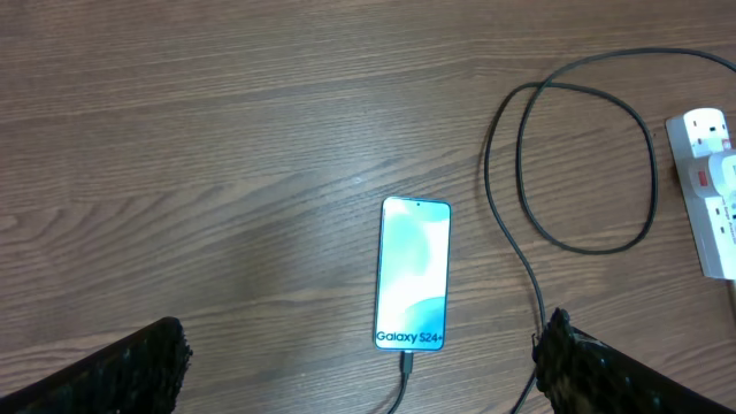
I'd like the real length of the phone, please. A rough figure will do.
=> 16cm
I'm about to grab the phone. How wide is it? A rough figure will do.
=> 7cm
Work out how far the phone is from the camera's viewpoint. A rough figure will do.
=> 40cm
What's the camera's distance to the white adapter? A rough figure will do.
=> 44cm
